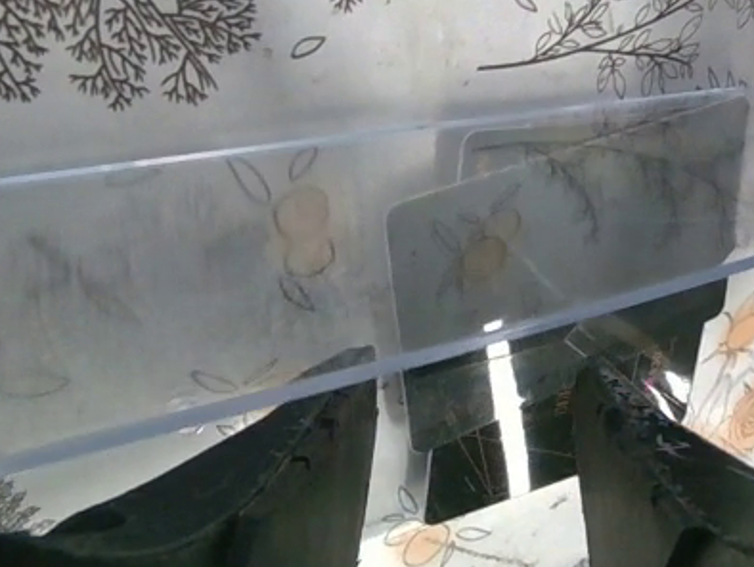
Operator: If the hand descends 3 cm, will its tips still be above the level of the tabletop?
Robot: No
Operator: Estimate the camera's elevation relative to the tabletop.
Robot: ~12.1 cm
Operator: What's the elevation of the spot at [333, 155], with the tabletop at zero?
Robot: ~0.0 cm
